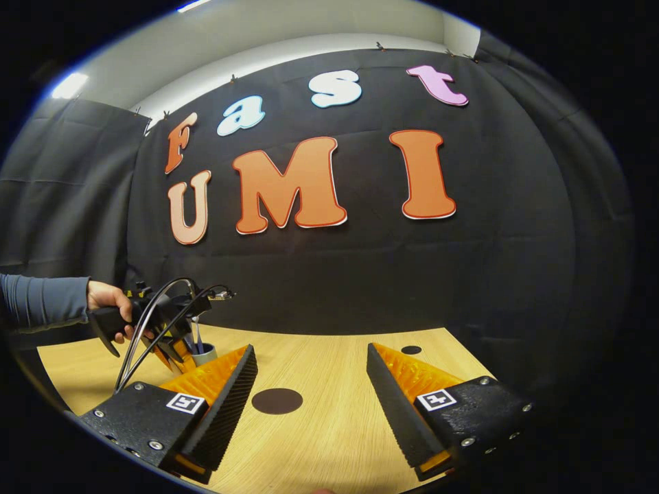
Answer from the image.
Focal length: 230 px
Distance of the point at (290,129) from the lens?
25.6 in
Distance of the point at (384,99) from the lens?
22.5 in
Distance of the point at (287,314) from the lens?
26.7 in
